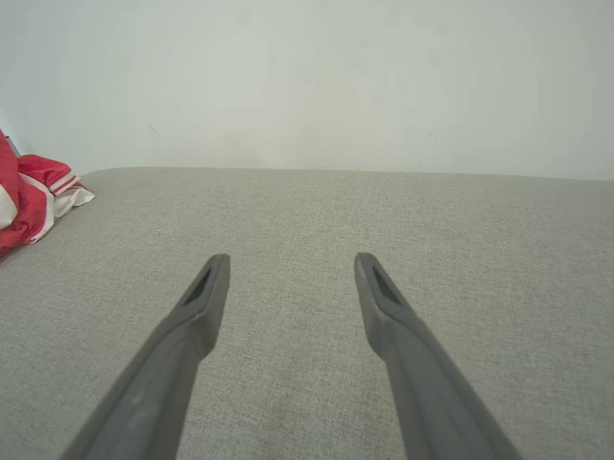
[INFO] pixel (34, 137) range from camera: 0.82 m
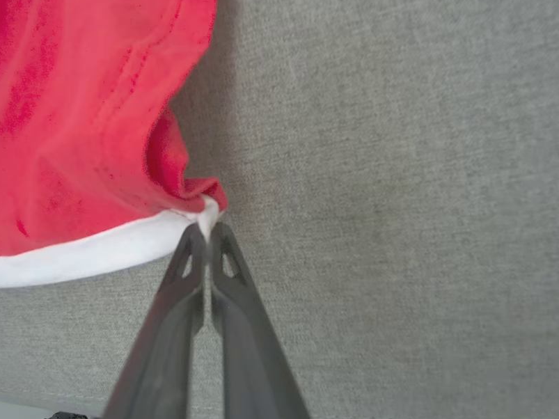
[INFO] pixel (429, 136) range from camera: 0.11 m
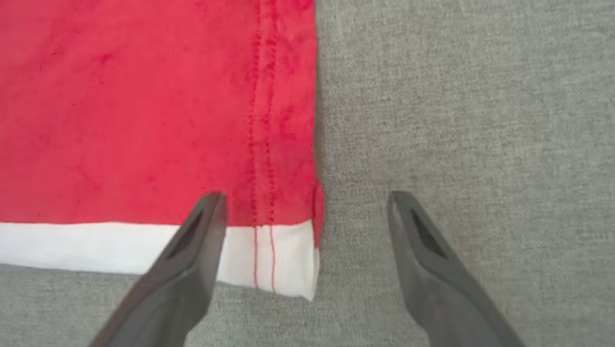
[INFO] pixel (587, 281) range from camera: 0.11 m
